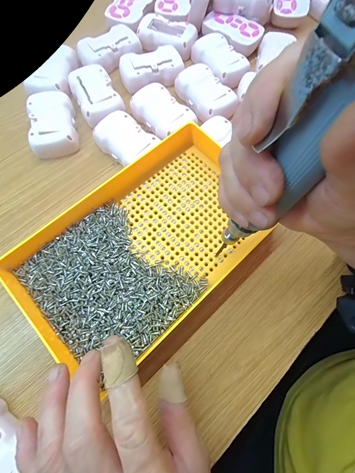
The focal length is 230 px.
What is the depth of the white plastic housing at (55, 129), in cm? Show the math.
Edge pixels: (51, 90), (51, 159)
Physical span: about 8.5 cm
Apparent span = 159 - 90 = 69 px
Depth = focal length * physical span / apparent span = 230 * 8.5 / 69 = 28.3 cm
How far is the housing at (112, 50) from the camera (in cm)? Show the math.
Edge pixels: (80, 62), (138, 38)
Physical span: about 8.9 cm
Apparent span = sqrt((138 - 80)^2 + (62 - 38)^2) = 63 px
Depth = focal length * physical span / apparent span = 230 * 8.9 / 63 = 32.5 cm
